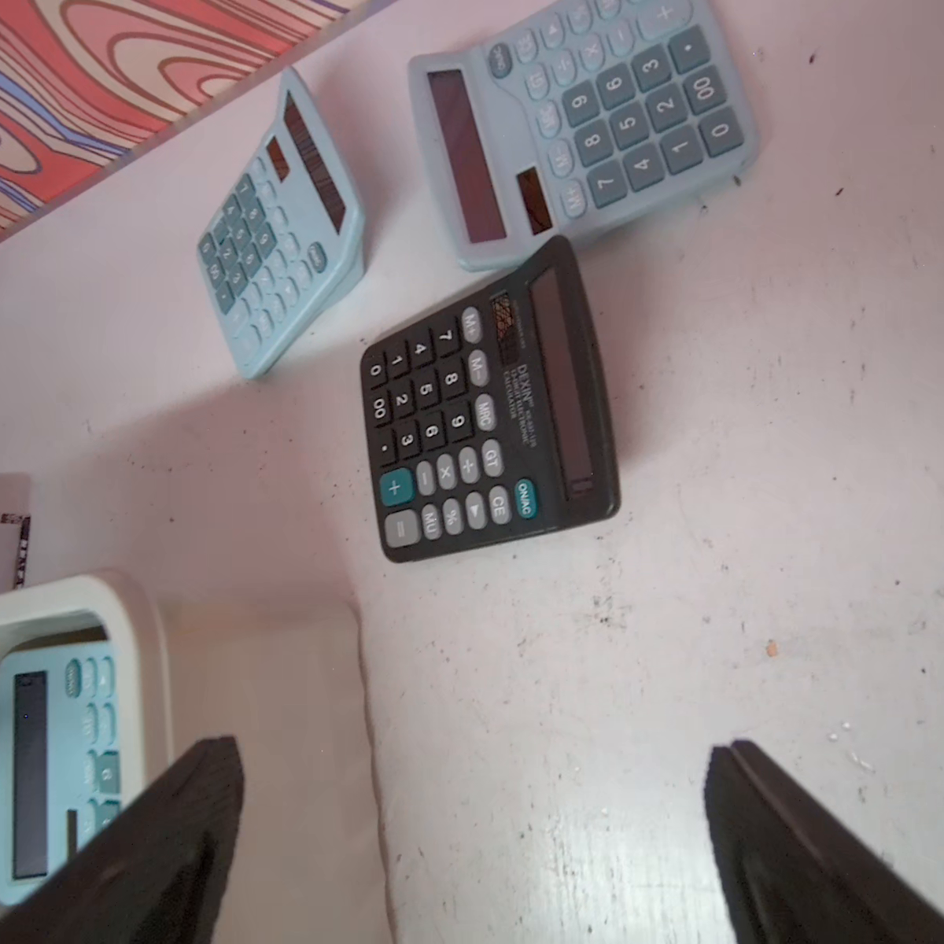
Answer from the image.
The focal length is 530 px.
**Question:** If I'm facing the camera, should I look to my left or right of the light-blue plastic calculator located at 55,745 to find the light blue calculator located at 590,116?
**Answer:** left

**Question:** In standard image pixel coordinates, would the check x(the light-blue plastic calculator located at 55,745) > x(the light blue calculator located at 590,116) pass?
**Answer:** no

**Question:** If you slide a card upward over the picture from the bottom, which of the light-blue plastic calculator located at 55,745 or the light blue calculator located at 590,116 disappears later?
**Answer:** the light blue calculator

